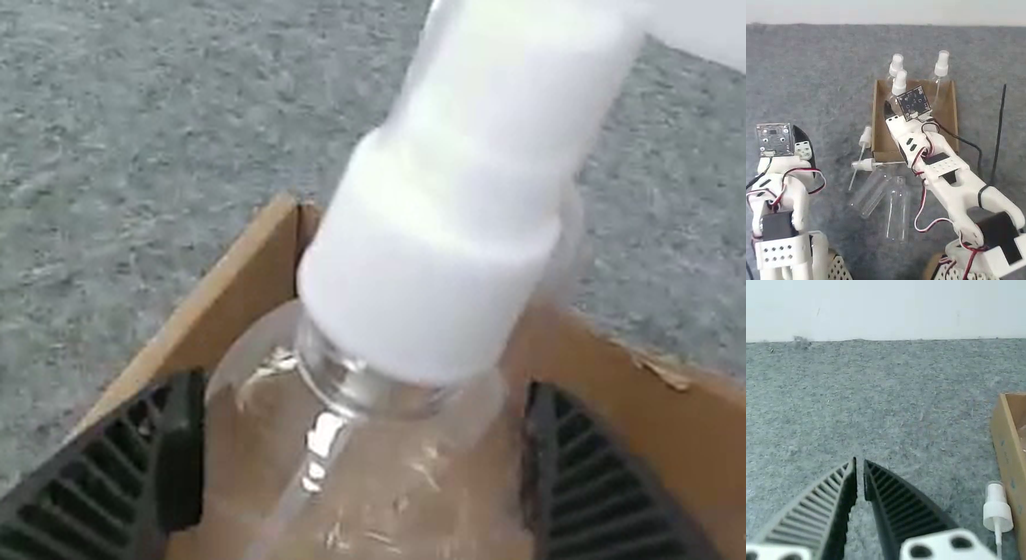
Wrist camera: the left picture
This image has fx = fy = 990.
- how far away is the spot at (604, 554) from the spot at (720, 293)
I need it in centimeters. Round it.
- 27 centimeters
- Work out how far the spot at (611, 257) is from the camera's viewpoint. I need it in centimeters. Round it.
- 35 centimeters
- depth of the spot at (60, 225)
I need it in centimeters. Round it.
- 30 centimeters
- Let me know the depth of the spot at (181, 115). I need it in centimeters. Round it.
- 35 centimeters
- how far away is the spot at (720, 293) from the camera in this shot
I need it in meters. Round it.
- 0.34 meters
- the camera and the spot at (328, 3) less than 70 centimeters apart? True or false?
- true
